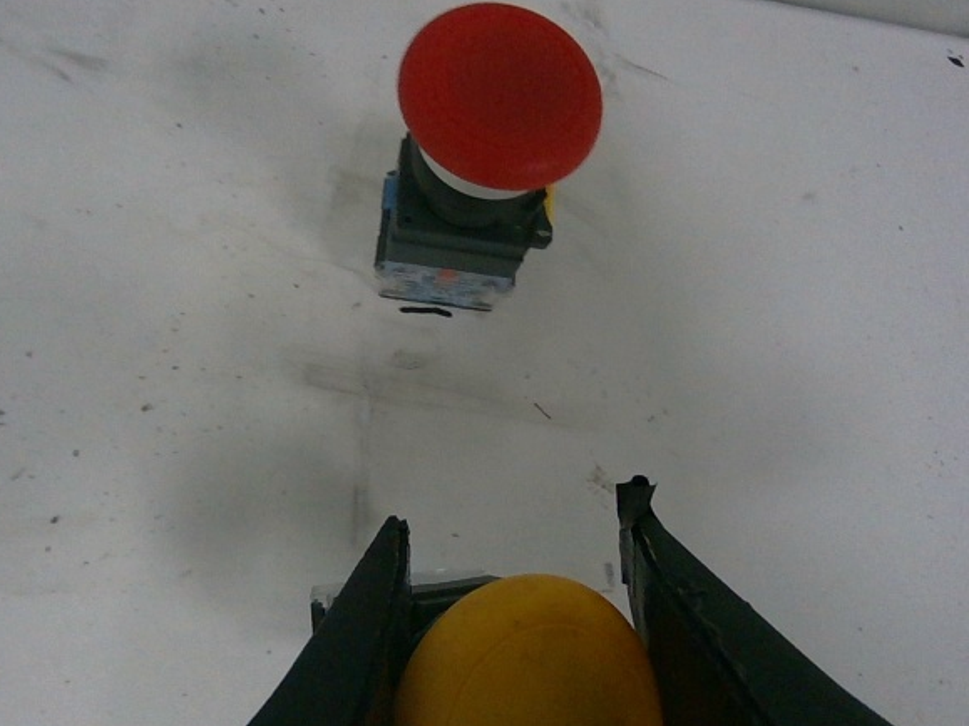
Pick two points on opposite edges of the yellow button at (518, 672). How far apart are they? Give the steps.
True span ≈ 3.1 cm
Endpoints: (405, 672), (651, 672)
Span in the image = 651 - 405 = 246 px
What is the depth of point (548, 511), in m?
0.177
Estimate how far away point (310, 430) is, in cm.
17.3
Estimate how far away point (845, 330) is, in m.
0.206
